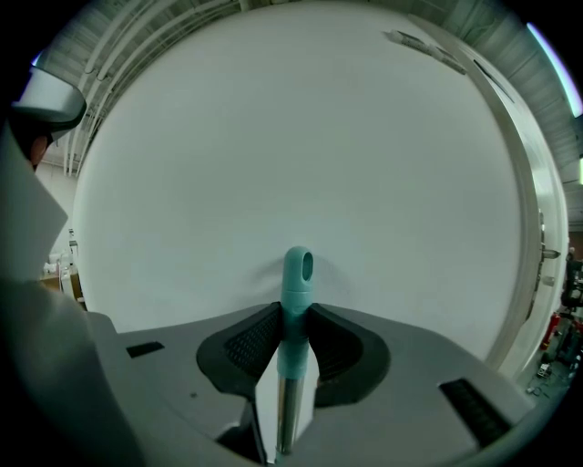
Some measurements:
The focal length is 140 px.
pixel (316, 229) camera depth (centimetres) = 12.9
pixel (383, 229) camera depth (centimetres) = 12.0
pixel (216, 136) camera depth (centimetres) = 14.5
pixel (395, 140) camera depth (centimetres) = 11.7
pixel (397, 247) camera depth (centimetres) = 11.8
pixel (401, 274) camera depth (centimetres) = 11.8
depth at pixel (225, 281) (centimetres) = 13.7
